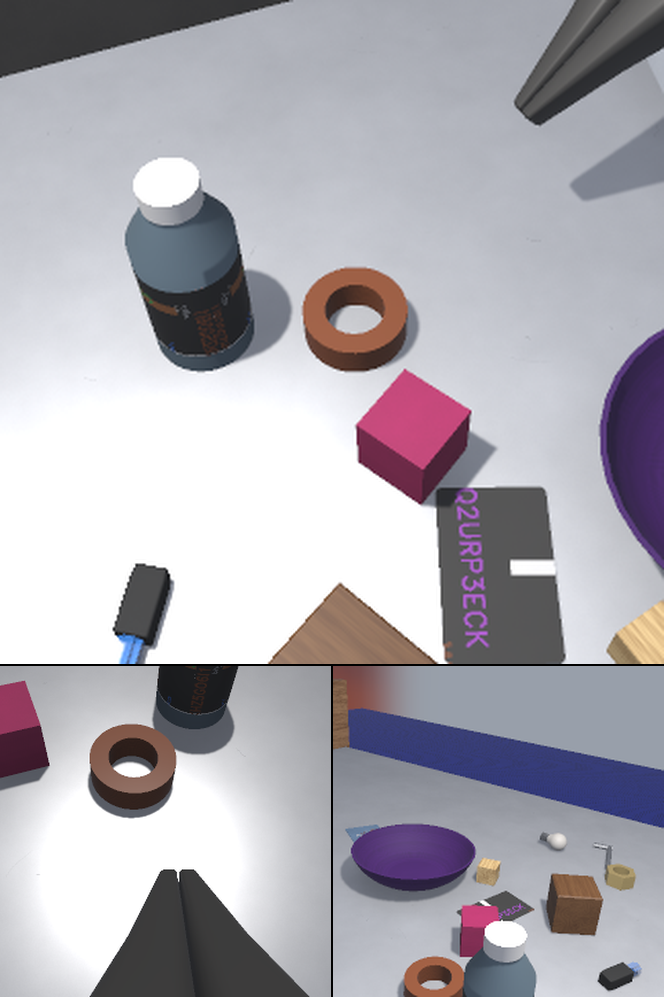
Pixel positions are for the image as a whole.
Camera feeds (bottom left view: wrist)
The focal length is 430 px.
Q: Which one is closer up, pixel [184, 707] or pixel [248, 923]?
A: pixel [248, 923]
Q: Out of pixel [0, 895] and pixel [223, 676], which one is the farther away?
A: pixel [223, 676]
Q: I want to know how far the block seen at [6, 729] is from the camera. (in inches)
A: 10 inches
